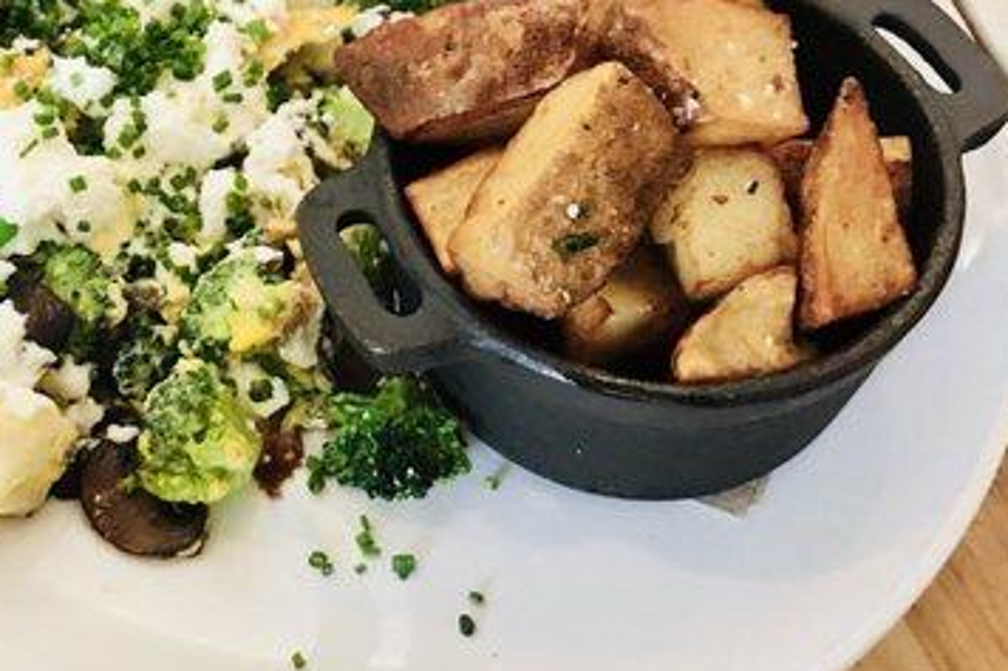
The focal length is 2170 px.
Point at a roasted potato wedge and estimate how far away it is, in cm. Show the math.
Position in the image: (468, 66)
Edges: (352, 92), (590, 35)
Span in the image = √((590 - 352)² + (92 - 35)²) = 245 px
Physical span ≈ 4.5 cm
Distance from the camera = focal length · physical span / span in the image = 2170 · 4.5 / 245 = 39.9 cm
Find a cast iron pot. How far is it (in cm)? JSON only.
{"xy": [644, 406], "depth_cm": 37.8}
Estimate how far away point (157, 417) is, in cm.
41.7
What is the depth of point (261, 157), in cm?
44.6
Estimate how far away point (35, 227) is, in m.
0.438
